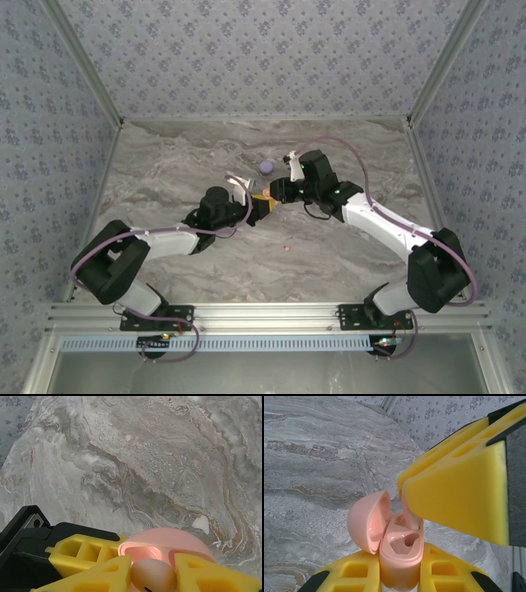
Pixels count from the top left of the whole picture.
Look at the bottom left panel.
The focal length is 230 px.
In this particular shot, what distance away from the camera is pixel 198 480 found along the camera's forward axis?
0.276 m

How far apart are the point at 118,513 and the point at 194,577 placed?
0.271 m

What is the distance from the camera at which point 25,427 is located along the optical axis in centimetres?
58.2

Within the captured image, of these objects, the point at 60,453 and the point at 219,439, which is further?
the point at 60,453

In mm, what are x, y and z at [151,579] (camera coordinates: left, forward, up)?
(-8, 84, -30)

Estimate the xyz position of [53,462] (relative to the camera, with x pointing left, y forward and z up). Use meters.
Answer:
(0.151, 0.469, 0.062)

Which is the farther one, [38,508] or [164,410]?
[164,410]

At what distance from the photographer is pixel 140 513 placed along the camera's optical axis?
0.317 m

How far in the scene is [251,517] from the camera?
232mm

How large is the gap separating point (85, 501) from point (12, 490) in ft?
0.793

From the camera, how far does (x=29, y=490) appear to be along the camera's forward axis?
1.629ft

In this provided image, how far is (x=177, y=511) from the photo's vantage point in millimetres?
284

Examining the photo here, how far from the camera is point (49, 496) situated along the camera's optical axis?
44.9 centimetres

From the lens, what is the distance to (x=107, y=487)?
0.365 metres

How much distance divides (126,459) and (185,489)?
11.2 centimetres

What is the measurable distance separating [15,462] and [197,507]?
18.27 inches

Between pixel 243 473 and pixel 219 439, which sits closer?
pixel 243 473
